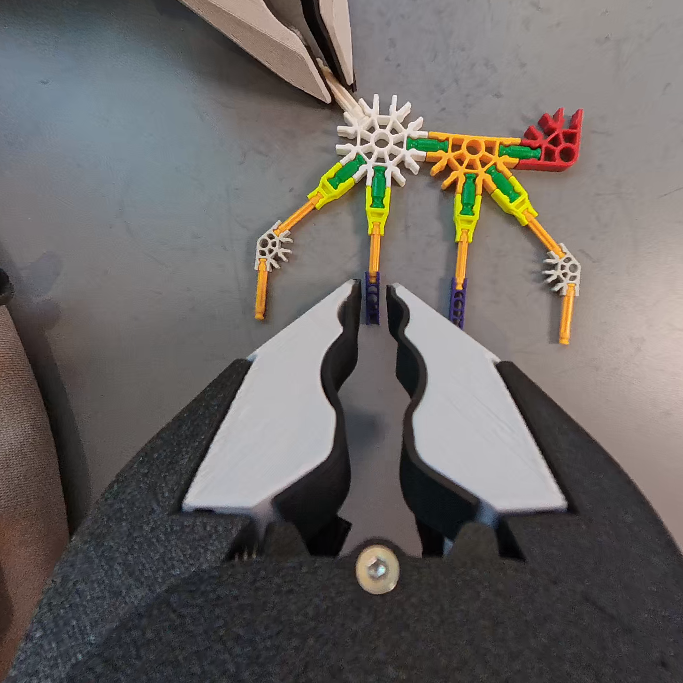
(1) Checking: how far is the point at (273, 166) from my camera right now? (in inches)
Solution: About 6.4 inches.
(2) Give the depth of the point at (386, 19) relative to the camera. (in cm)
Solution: About 15.3 centimeters.
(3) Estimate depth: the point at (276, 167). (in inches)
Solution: About 6.4 inches.
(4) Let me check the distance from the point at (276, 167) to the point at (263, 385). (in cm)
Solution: About 11.2 centimeters.
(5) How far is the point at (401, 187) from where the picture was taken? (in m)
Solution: About 0.157 meters.
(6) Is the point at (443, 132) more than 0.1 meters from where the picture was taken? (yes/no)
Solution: Yes.
